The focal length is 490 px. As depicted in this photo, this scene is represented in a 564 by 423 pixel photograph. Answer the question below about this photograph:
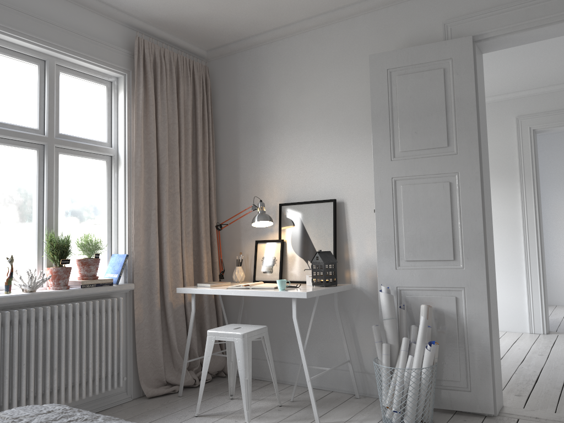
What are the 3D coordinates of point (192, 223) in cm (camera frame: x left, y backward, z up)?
(74, -402, -12)

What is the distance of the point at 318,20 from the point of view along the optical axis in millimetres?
3702

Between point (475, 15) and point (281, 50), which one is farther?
point (281, 50)

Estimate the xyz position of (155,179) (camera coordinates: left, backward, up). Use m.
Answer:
(0.94, -3.63, 0.22)

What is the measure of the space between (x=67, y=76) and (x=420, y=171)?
247 centimetres

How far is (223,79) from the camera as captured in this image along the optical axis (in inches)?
169

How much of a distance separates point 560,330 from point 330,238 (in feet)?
12.5

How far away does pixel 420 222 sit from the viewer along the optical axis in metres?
3.14

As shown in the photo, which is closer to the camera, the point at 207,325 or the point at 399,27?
the point at 399,27

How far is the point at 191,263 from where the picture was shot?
388 cm

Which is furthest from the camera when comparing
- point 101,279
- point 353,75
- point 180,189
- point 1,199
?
point 180,189

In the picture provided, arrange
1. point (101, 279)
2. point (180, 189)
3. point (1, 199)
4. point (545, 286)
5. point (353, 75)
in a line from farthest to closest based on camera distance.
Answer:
point (545, 286) → point (180, 189) → point (353, 75) → point (101, 279) → point (1, 199)

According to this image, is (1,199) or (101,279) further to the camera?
(101,279)

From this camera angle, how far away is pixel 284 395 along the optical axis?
3.46 m

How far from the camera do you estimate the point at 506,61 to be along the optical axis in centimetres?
476

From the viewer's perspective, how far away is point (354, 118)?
356cm

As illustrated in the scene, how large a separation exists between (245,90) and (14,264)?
2.21 metres

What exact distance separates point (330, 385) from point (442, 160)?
1.79 m

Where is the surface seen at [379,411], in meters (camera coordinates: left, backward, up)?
(-0.62, -3.08, -1.27)

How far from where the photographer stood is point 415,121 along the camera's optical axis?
3.20m

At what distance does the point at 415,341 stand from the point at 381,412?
50 centimetres

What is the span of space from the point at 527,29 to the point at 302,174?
1.77 meters

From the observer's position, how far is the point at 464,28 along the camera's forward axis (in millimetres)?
3147
